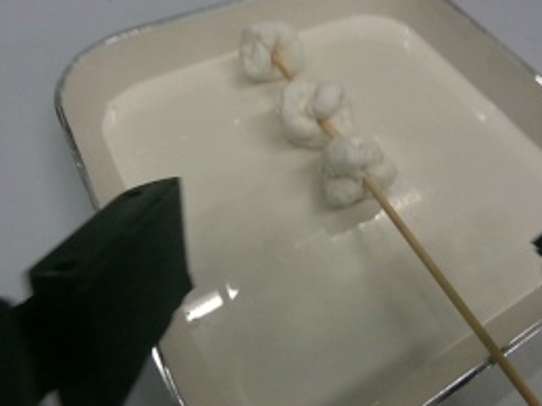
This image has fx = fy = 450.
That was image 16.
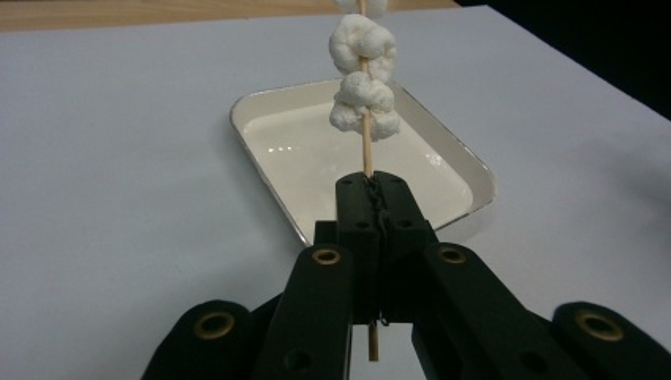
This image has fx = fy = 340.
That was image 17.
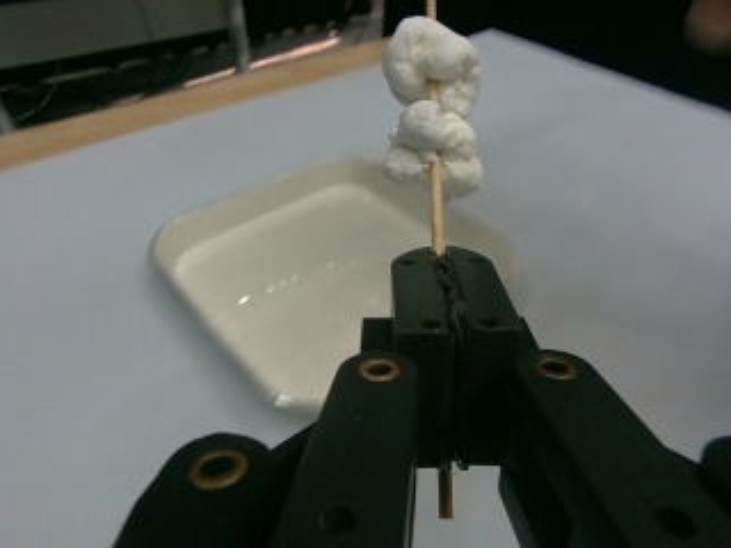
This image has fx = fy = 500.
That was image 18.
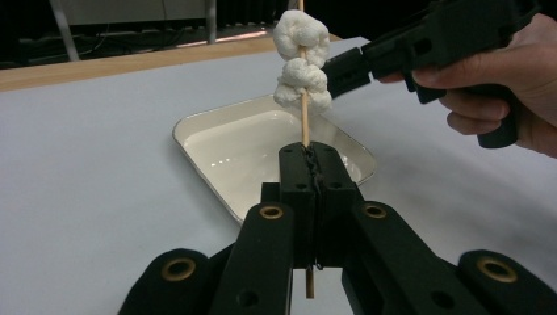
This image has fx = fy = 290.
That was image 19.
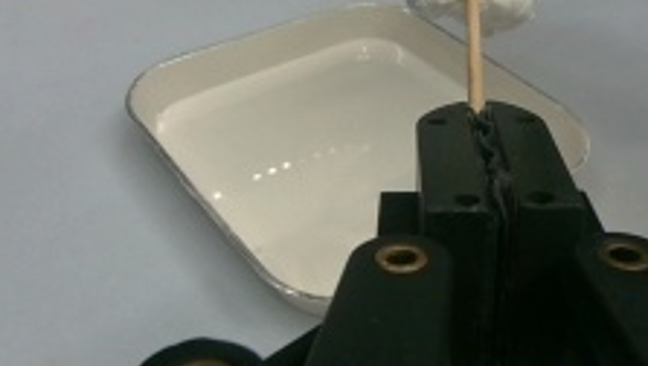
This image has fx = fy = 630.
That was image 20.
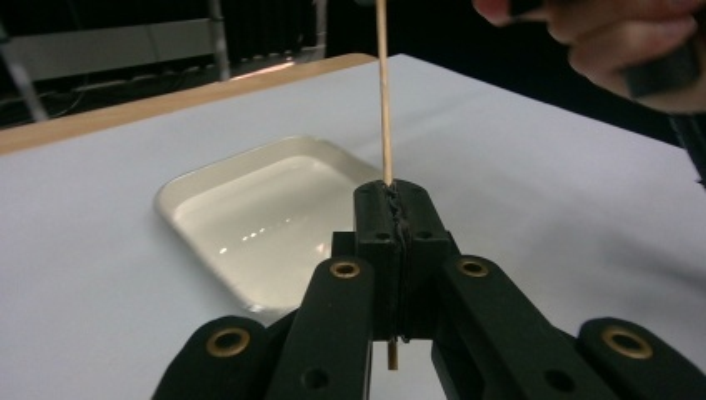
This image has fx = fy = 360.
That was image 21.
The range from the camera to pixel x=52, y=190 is 27.3 cm.
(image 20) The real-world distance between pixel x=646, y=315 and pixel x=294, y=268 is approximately 16.8 cm.
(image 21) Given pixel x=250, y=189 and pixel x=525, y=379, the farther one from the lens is pixel x=250, y=189.
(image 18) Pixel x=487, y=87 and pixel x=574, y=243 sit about 22.8 cm from each other.
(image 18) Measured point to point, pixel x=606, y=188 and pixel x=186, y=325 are 28.7 cm apart.
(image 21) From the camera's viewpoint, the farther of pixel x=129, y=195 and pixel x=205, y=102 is pixel x=205, y=102.
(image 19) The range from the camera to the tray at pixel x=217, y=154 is 26.8 cm.
